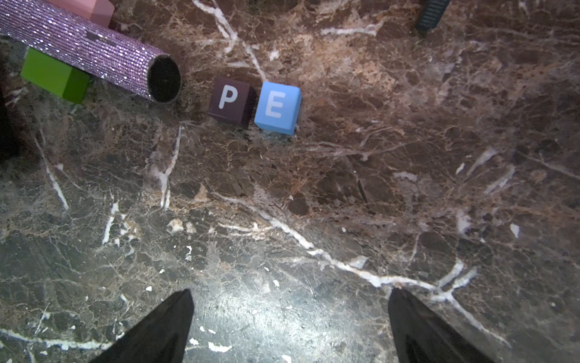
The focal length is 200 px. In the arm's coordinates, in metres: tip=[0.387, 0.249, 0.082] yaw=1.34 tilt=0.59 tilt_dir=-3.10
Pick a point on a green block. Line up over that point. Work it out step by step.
Green block: at (53, 76)
Going straight down, the gripper lands at: (303, 264)
Gap right in the image ≈ -0.222 m
Gap up in the image ≈ 0.150 m
Image right, in the arm's axes = (cos(yaw), sin(yaw)) = (cos(1.34), sin(1.34)) = (0.229, 0.973)
Image up, in the arm's axes = (-sin(yaw), cos(yaw)) = (-0.973, 0.229)
Move = gap right × image right + gap up × image up = -0.222 × (0.229, 0.973) + 0.150 × (-0.973, 0.229) = (-0.197, -0.182) m
New position = tip + move = (0.387, 0.249) + (-0.197, -0.182) = (0.190, 0.067) m
Distance to move = √((-0.197)² + (-0.182)²) = 0.268 m
Lined up before moving (within 0.02 m)? 0.268 ≥ 0.02, so no
